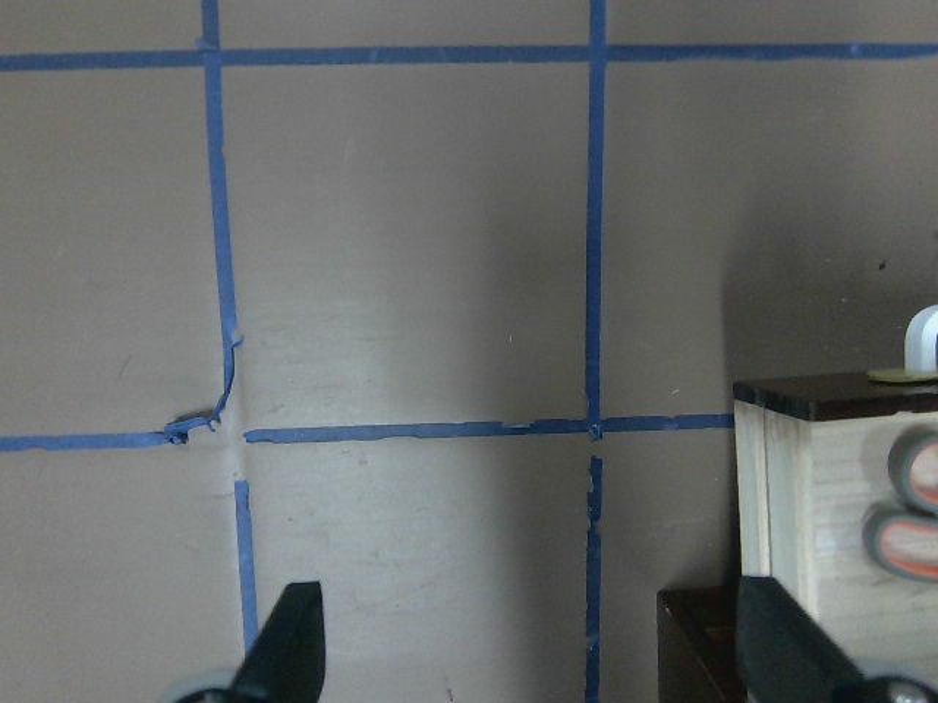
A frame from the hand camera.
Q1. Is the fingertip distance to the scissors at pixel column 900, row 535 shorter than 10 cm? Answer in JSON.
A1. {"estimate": false}

